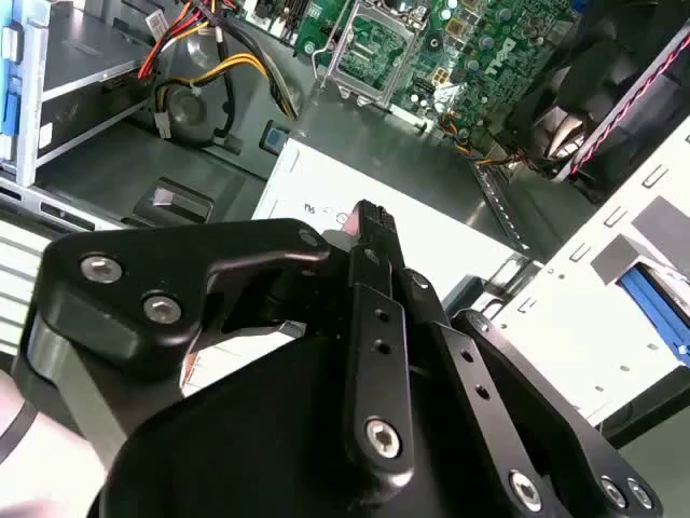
Q: what is distance of point (x=675, y=321) to the camera
A: Maybe 12.2 inches.
Q: What's the camera's distance to point (x=687, y=378)?
A: Depth: 63.4 inches.
Q: Which of point (x=293, y=376) and point (x=681, y=257) is the camera farther from?
A: I'd go with point (x=681, y=257).
Q: What's the camera's distance to point (x=267, y=16)?
A: It's roughly 11.2 inches from the lens.
Q: Need the farther of point (x=260, y=313) and point (x=352, y=218) from the camera.
A: point (x=352, y=218)
